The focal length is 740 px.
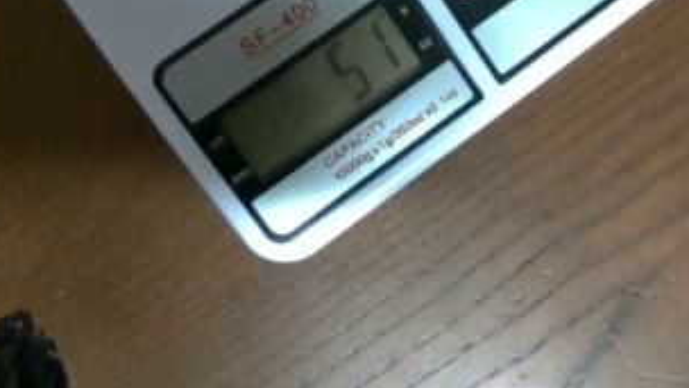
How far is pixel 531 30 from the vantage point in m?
0.199

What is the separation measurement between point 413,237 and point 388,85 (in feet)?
0.147

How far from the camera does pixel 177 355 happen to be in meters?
0.207

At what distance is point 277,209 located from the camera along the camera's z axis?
0.634ft

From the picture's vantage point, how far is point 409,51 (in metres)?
0.194

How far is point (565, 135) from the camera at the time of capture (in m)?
0.213

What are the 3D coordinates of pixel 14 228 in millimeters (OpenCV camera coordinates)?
(-86, 8, 204)

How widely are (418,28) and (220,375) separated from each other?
10.7 centimetres

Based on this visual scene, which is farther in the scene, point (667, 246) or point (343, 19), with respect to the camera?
point (667, 246)

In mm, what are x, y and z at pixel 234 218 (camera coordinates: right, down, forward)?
(-27, 6, 191)

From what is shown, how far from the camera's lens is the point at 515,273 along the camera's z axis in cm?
21.3

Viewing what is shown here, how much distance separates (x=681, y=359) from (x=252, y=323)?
12.6cm

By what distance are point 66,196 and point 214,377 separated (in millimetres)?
63

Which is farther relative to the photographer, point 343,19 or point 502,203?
point 502,203

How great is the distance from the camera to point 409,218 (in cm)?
21.1

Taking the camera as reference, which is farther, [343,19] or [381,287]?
[381,287]

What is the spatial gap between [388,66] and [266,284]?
68mm

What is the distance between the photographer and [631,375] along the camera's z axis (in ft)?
0.709

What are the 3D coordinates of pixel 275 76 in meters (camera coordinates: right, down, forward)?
(-0.017, -0.030, 0.189)

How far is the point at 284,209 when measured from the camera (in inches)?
7.61
